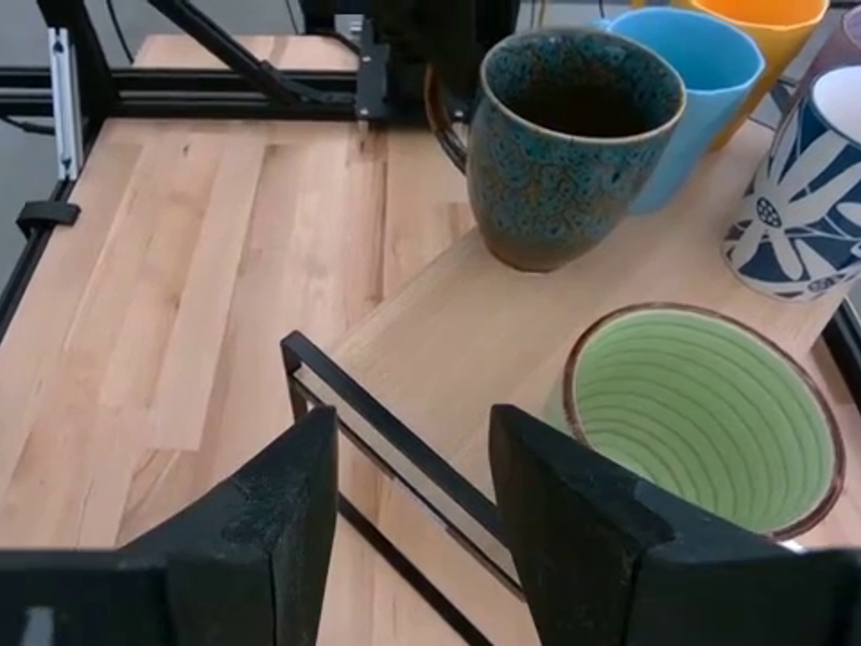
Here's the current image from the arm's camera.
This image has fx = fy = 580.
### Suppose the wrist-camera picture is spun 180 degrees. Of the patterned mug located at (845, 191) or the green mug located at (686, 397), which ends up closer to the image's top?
The green mug

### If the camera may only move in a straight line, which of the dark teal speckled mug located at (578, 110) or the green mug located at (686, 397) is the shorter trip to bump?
The green mug

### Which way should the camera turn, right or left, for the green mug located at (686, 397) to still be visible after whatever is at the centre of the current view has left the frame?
Right

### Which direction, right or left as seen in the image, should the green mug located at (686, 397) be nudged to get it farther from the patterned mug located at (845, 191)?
Left

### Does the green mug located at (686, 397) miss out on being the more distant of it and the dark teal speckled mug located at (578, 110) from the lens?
Yes

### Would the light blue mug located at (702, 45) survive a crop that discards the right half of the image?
No

